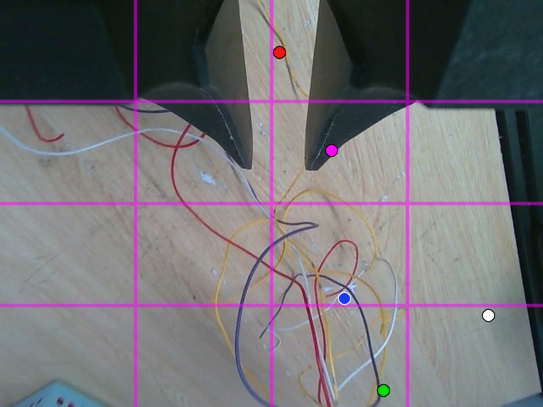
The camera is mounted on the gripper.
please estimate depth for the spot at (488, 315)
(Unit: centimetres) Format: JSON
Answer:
{"estimate_cm": 42.2}
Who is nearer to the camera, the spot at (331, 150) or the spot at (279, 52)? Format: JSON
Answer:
{"estimate": "spot at (331, 150)"}
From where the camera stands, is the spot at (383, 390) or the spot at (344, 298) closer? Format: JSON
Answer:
{"estimate": "spot at (344, 298)"}
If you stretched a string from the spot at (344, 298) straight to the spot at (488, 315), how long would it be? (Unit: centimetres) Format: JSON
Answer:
{"estimate_cm": 20.2}
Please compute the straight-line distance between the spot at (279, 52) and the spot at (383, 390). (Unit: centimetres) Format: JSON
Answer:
{"estimate_cm": 48.0}
